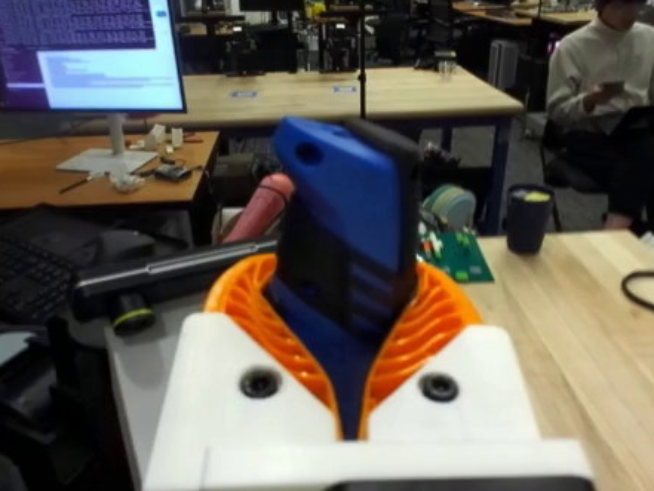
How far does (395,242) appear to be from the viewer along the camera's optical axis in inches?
4.52

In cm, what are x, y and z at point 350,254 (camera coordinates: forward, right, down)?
(11.8, 0.5, 0.2)

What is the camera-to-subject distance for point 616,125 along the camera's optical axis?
6.391ft

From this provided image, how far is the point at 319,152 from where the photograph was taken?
11.6cm

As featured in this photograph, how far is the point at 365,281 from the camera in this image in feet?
0.39

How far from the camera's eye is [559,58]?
2113 millimetres

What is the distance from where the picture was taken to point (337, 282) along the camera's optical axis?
12.0 centimetres

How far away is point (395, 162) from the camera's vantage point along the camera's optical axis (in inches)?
4.41

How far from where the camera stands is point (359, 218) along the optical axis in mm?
115

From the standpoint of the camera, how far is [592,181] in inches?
80.94
